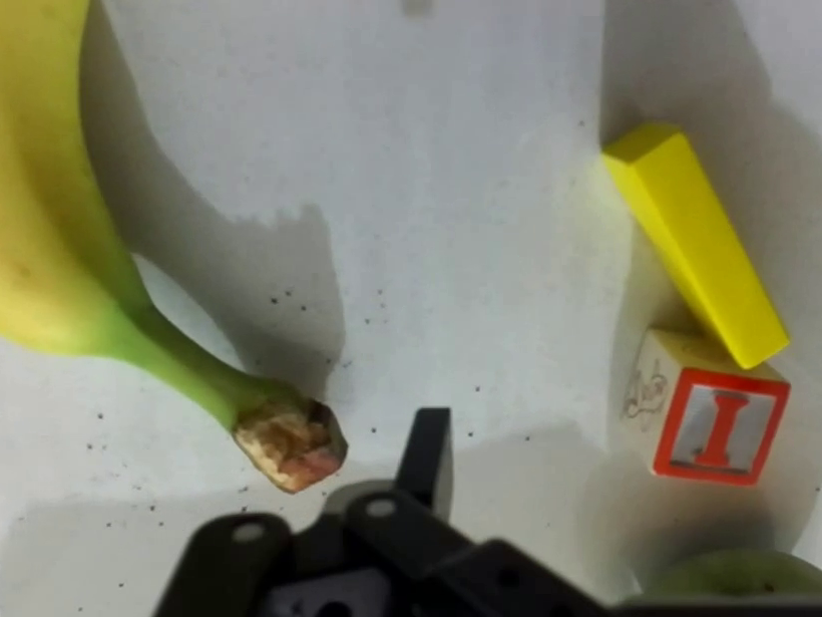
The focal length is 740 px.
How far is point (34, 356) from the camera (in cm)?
18.8
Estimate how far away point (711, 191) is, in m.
0.168
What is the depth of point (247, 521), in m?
0.108
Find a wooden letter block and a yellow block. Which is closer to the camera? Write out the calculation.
Wooden letter block: pixel (706, 404), depth ≈ 18.4 cm
Yellow block: pixel (652, 162), depth ≈ 16.2 cm
Compare the depths: 16.2 < 18.4
Answer: yellow block
